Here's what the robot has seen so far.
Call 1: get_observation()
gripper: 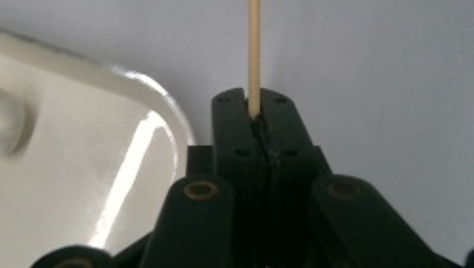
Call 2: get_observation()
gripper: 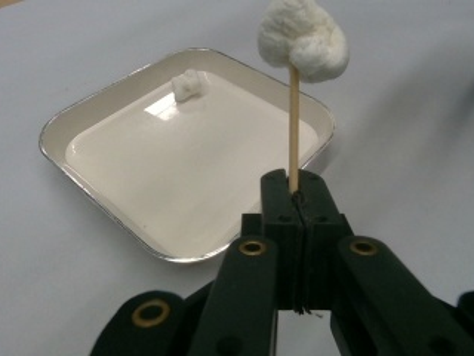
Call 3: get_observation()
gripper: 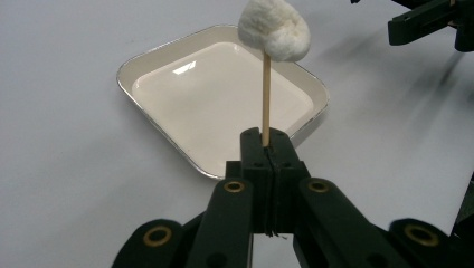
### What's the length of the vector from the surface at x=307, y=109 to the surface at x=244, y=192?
distance from the surface at x=307, y=109 to the surface at x=244, y=192 is roughly 18.1 centimetres

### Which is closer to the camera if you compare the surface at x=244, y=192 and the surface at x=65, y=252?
Weighing the surface at x=244, y=192 against the surface at x=65, y=252 for camera distance, the nearer is the surface at x=244, y=192.

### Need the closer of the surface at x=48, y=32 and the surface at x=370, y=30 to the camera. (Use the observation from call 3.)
For the surface at x=48, y=32 versus the surface at x=370, y=30, closer to the camera is the surface at x=48, y=32.

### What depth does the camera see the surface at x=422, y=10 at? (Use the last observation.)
Looking through the camera, the surface at x=422, y=10 is about 18.5 centimetres away.

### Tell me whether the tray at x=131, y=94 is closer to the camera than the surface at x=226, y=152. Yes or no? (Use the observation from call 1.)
No.

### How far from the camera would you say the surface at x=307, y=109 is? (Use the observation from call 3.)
Seen from the camera, the surface at x=307, y=109 lies at a depth of 23.3 centimetres.

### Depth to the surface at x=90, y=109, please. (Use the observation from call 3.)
The range from the camera to the surface at x=90, y=109 is 20.0 centimetres.

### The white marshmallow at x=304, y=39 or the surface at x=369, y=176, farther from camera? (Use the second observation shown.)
For the white marshmallow at x=304, y=39 versus the surface at x=369, y=176, the deeper object is the surface at x=369, y=176.

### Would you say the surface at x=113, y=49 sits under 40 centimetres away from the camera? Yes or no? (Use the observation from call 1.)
Yes.

